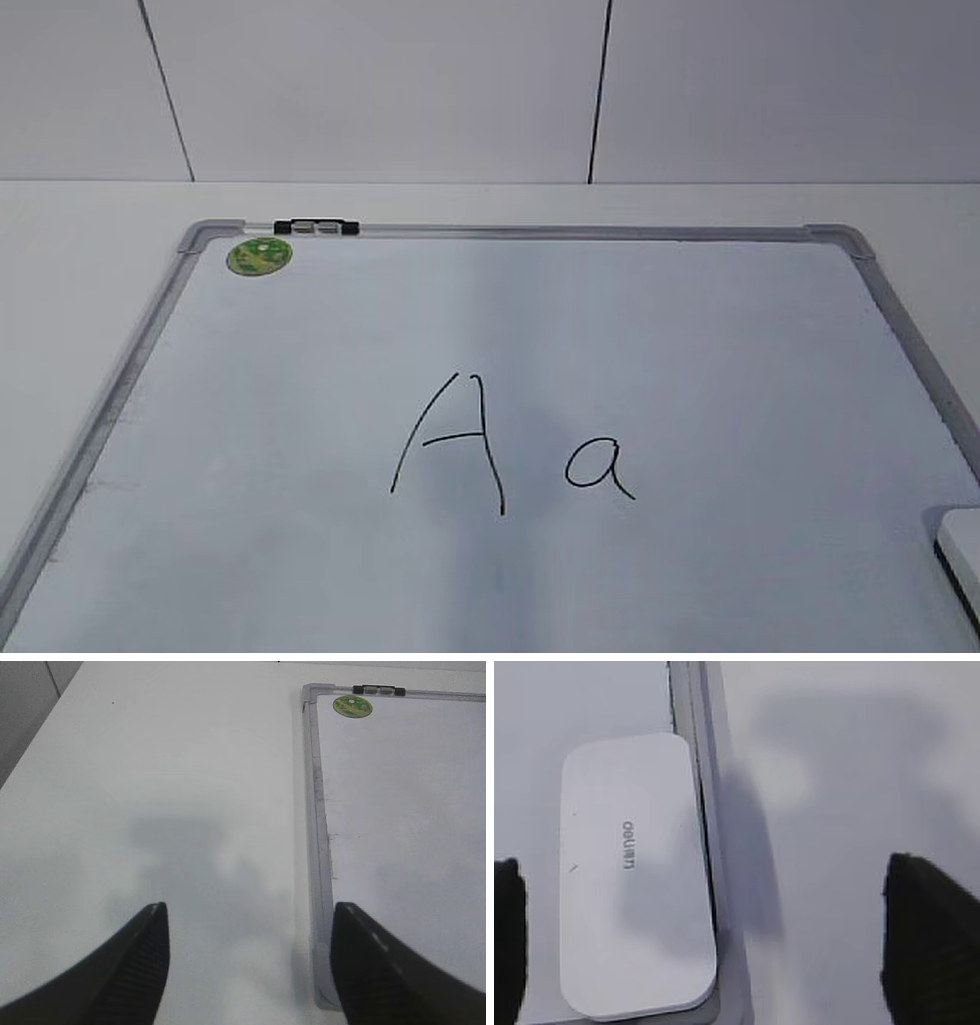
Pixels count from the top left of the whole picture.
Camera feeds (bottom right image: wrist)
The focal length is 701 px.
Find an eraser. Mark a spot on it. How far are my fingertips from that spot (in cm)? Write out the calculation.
Where the fingertips would meet: at (701, 902), depth: about 12.1 cm
Eraser: at (636, 876), depth: about 29.2 cm
Ahead = object depth - fingertip depth = 29.2 - 12.1 = 17.1 cm
Right of the fingertips: about -2.9 cm
Down from the fingertips: about 2.5 cm
Distance = sqrt(ahead^2 + right^2 + down^2) = sqrt(17.1^2 + (-2.9)^2 + 2.5^2) = 17.5 cm
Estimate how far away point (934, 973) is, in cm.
9.7
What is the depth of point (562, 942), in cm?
27.7
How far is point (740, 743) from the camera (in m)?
0.377
